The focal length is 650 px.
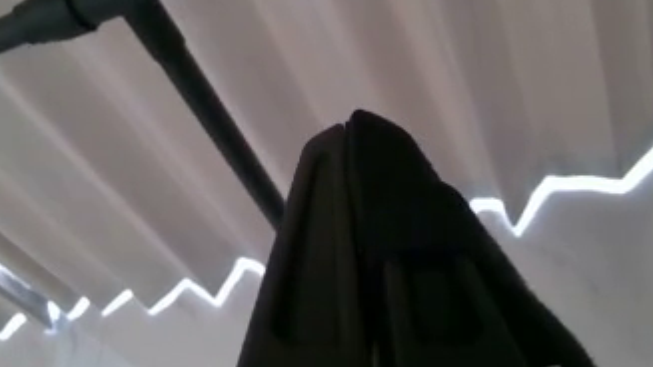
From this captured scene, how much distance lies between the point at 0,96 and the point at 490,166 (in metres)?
0.928

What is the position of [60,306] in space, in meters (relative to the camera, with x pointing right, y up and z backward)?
(-0.731, -0.337, -1.762)

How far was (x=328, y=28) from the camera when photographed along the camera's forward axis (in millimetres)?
1043

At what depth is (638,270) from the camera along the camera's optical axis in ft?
4.324

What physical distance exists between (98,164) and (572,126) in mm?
918

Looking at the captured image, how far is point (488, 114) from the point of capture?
3.895 ft

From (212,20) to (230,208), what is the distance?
48.6 cm

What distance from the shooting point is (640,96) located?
1170mm

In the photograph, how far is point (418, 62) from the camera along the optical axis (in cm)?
110.2

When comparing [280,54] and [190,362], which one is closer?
[280,54]

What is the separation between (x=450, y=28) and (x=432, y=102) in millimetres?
164

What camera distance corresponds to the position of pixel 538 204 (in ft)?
4.713

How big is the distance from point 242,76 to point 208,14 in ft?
0.443

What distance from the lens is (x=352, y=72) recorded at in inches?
43.80

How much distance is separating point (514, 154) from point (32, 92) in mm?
907

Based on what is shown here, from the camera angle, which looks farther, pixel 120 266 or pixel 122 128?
pixel 120 266

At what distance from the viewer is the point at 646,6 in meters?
1.024

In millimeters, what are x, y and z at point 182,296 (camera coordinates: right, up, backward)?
(-370, -289, -1664)

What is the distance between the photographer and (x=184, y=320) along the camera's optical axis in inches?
64.25

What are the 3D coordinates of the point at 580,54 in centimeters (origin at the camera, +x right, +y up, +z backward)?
(42.1, 21.5, -109.2)

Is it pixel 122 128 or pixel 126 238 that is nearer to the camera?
pixel 122 128
